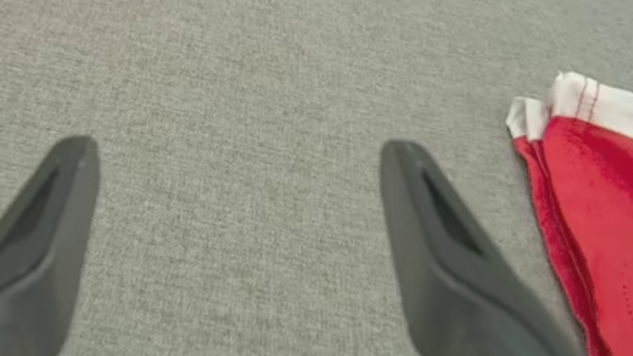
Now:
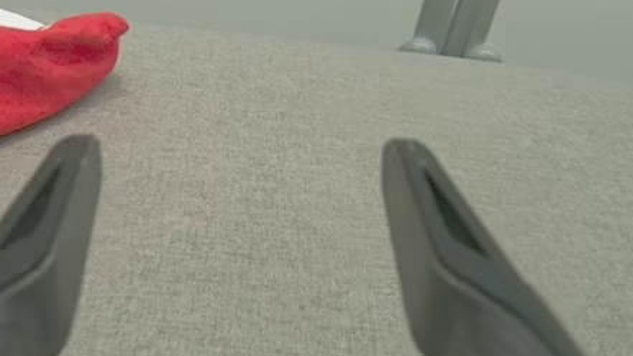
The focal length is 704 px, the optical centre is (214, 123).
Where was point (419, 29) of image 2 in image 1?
out of view
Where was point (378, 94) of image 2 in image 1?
out of view
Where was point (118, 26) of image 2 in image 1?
out of view
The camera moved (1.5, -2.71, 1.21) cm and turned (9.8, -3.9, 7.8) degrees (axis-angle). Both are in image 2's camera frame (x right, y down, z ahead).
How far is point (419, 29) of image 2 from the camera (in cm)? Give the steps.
Match in image 1: out of view, so can't triangulate
Estimated depth ≈ 72.2 cm
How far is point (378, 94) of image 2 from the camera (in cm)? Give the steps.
Match in image 1: out of view, so can't triangulate
Estimated depth ≈ 36.0 cm
